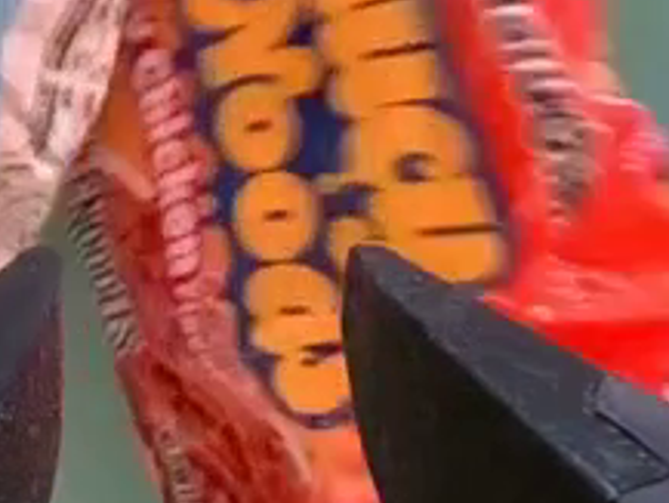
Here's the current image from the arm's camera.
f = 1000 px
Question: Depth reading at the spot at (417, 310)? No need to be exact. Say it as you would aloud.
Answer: nine centimetres

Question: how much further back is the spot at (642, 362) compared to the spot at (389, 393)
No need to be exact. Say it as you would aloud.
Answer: five centimetres

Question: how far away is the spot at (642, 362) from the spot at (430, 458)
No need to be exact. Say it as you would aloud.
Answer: six centimetres

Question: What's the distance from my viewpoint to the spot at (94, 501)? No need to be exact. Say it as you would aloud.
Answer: twenty-one centimetres

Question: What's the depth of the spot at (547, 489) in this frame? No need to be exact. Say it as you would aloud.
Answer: seven centimetres

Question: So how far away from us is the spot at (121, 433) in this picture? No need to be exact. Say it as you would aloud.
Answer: twenty-one centimetres

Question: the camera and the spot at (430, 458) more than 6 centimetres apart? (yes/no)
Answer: yes

